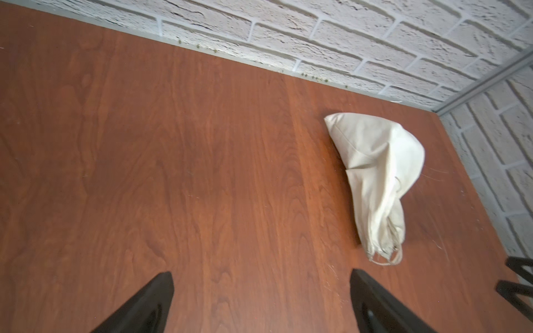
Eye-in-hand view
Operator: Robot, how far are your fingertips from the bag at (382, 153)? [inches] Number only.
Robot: 12.5
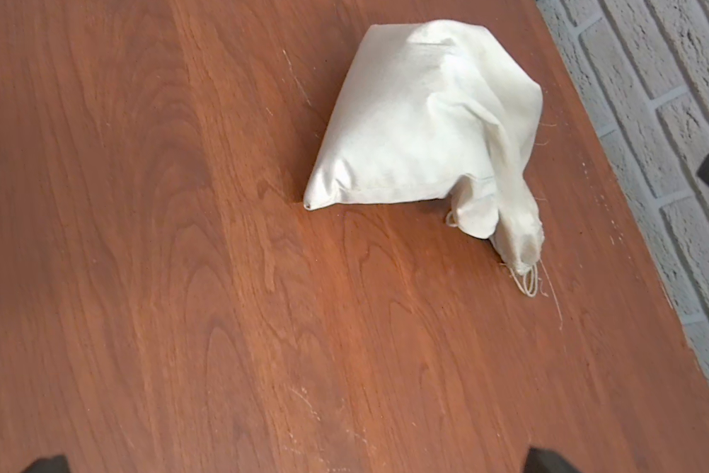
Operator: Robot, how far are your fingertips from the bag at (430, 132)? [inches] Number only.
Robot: 10.1
